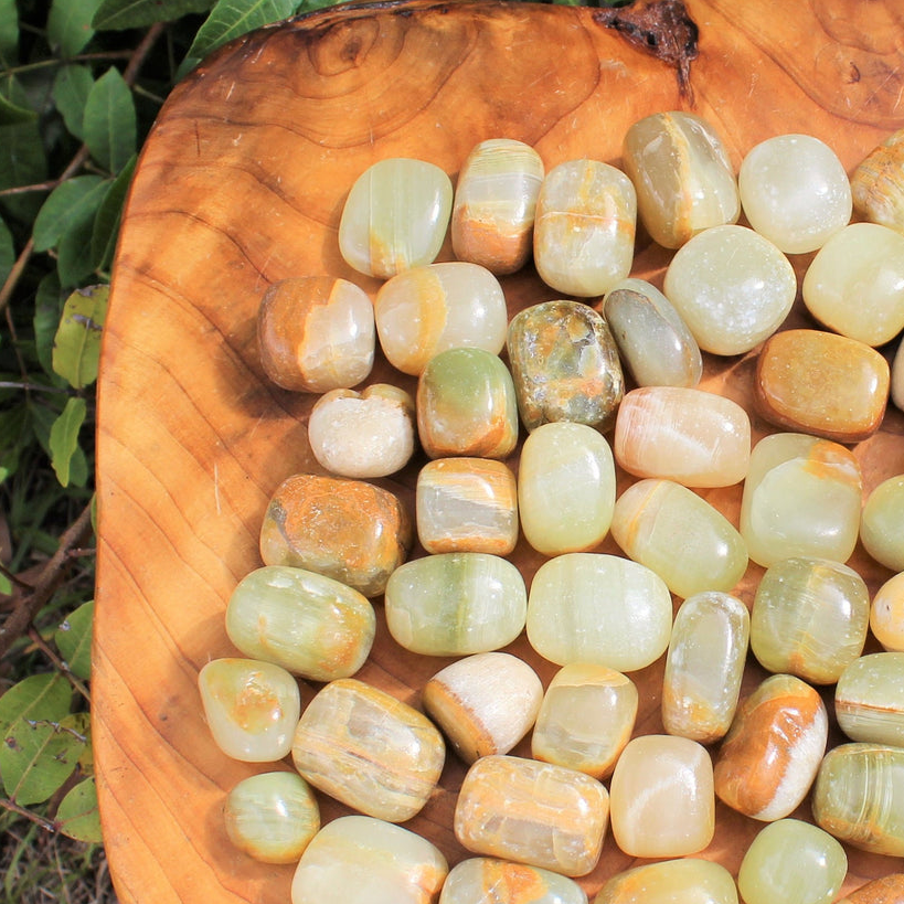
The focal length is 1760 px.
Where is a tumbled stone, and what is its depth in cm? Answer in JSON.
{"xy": [889, 799], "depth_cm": 29.6}
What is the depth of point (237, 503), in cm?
31.1
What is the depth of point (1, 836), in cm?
41.3
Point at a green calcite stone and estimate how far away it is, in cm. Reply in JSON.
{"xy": [300, 621], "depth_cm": 29.8}
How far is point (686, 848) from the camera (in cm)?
29.9
